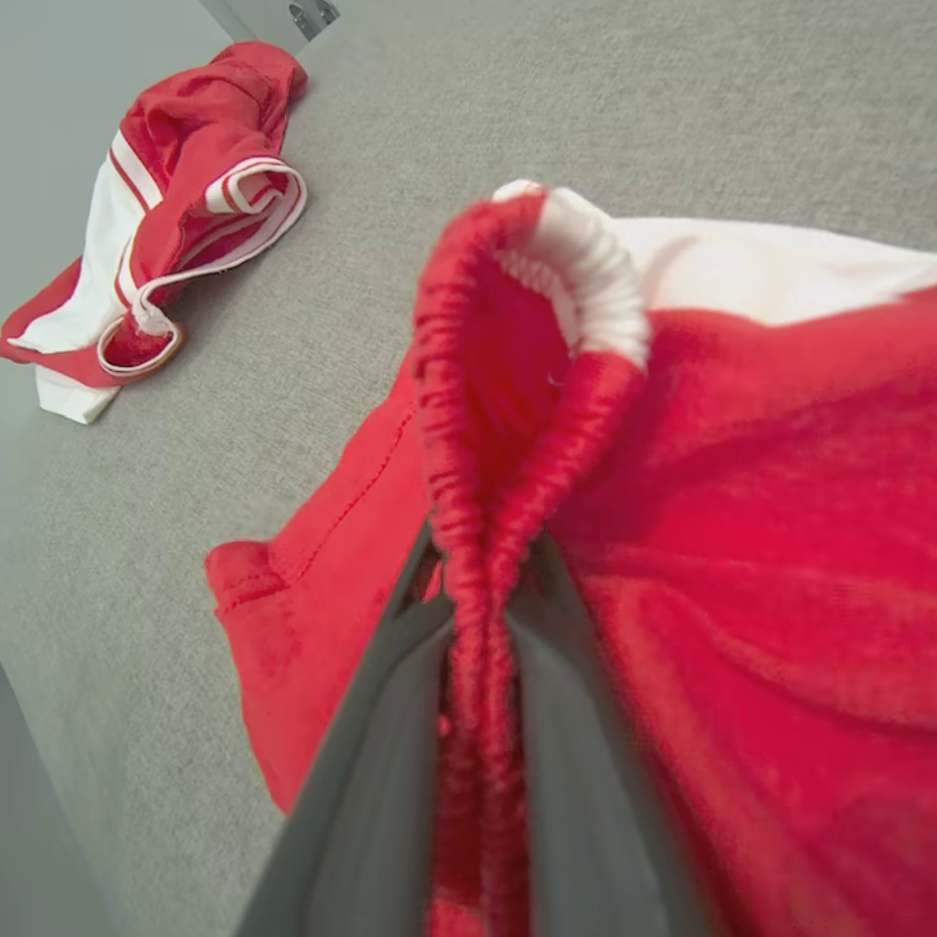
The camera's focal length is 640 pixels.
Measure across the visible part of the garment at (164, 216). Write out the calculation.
Actual span ≈ 22.1 cm
Opposite edges: (31, 362), (300, 67)
Span in the image = sqrt((300 - 31)^2 + (362 - 67)^2) = 399 px
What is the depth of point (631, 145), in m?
0.185
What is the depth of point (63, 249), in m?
0.733
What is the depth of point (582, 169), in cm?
19.3
